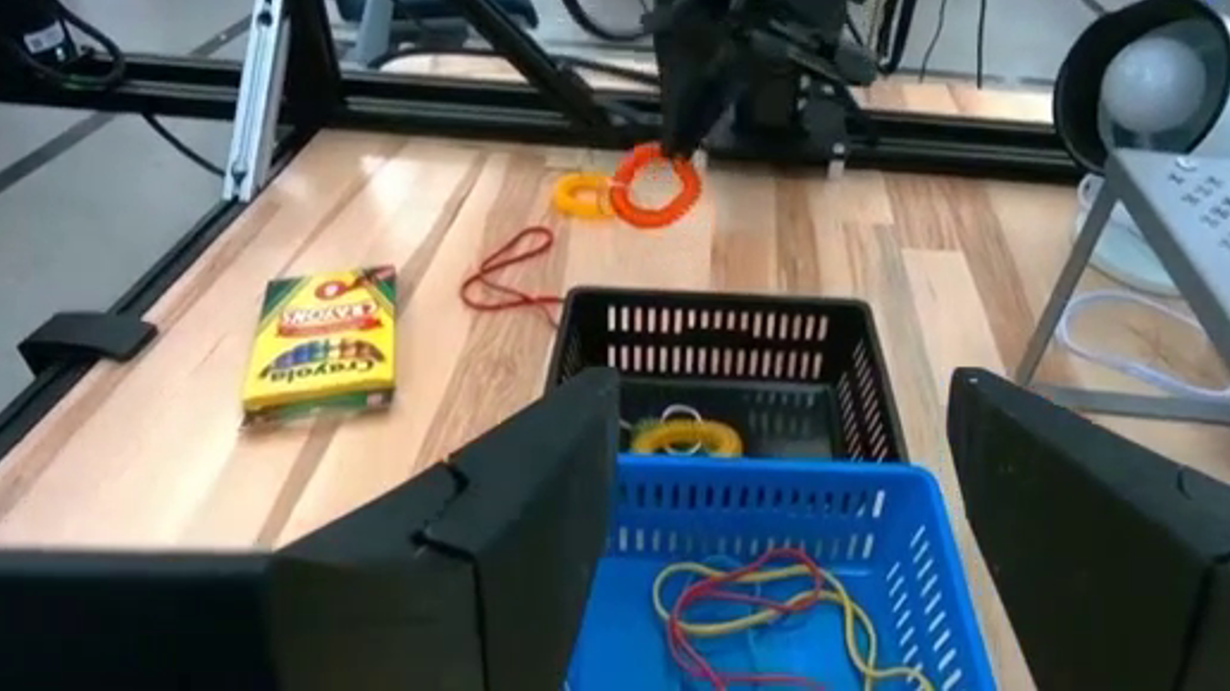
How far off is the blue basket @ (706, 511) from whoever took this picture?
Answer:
approximately 32.3 cm
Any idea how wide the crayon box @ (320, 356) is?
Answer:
approximately 7.3 cm
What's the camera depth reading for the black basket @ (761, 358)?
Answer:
approximately 41.5 cm
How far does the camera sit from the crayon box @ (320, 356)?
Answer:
approximately 40.7 cm
